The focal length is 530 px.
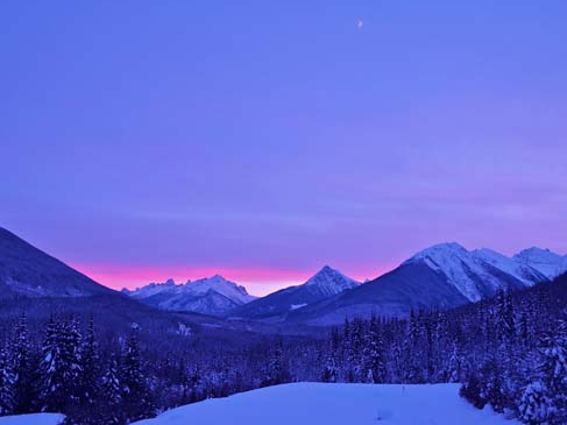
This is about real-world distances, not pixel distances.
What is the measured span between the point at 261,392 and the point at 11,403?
118 feet

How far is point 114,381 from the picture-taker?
5136 cm

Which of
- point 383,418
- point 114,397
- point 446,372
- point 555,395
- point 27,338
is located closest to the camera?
point 555,395

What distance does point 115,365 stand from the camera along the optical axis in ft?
181

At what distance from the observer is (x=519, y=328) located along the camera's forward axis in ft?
254

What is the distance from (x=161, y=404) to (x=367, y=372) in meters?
28.6

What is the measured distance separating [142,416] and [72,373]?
10.8 metres

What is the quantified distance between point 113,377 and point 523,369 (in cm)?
3990

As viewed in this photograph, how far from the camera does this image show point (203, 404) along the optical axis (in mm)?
28450

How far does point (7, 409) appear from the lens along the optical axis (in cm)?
5363

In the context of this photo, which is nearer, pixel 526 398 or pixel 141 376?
pixel 526 398

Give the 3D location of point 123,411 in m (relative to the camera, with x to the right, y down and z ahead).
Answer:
(-13.10, 16.33, 42.78)

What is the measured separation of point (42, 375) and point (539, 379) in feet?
161

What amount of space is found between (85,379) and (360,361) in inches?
1622

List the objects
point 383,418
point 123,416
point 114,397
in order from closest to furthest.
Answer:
point 383,418 → point 123,416 → point 114,397

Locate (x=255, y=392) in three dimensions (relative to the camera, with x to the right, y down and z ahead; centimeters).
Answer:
(-174, 1114, 3252)

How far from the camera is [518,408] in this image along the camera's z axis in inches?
869

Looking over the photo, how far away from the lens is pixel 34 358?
56.4 meters

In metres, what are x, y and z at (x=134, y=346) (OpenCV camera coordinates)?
(-15.69, 14.07, 55.03)

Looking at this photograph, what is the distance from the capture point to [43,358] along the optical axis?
5427cm

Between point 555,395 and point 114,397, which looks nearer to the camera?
point 555,395

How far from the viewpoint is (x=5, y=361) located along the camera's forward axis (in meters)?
54.3

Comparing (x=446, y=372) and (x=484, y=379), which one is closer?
(x=484, y=379)
